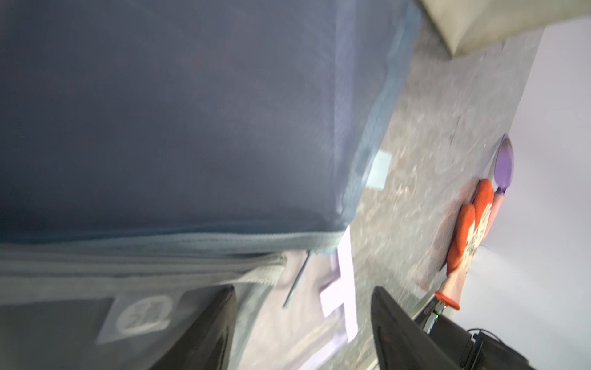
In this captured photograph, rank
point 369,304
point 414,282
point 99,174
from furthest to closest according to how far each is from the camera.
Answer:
1. point 414,282
2. point 369,304
3. point 99,174

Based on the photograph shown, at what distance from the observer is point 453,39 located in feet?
0.521

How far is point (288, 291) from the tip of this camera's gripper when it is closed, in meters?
0.032

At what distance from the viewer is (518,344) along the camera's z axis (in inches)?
20.94

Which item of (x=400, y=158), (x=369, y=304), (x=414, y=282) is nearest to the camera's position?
(x=400, y=158)

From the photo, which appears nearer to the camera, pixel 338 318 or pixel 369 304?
pixel 338 318

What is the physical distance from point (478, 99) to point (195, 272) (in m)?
0.335

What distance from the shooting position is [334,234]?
0.442 ft

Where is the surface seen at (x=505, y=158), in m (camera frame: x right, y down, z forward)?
(0.407, -0.043, 0.406)

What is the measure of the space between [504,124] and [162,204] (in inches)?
21.59

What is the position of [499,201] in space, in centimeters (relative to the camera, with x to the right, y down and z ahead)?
(41.4, 3.7, 42.6)

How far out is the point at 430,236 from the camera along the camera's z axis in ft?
0.908

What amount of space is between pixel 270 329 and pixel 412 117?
6.77 inches

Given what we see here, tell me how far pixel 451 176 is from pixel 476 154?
0.092m

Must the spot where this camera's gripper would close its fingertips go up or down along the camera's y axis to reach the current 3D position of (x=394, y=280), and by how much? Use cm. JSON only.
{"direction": "down", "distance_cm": 5.3}

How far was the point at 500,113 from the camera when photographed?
1.118ft

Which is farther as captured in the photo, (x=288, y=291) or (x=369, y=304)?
(x=369, y=304)

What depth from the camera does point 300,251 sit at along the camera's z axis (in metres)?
0.121

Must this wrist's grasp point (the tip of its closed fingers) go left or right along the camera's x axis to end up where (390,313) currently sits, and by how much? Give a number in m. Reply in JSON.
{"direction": "right", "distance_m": 0.034}

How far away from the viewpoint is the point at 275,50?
7.9cm

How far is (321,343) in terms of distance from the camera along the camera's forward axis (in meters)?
0.167

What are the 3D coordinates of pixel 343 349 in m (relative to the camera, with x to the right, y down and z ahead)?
(0.043, 0.148, 0.197)

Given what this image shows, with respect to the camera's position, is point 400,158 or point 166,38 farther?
point 400,158

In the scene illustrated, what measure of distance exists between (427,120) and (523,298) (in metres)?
0.640

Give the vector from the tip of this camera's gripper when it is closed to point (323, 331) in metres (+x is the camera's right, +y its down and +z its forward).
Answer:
(0.019, 0.059, 0.068)

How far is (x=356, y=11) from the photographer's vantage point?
0.094 m
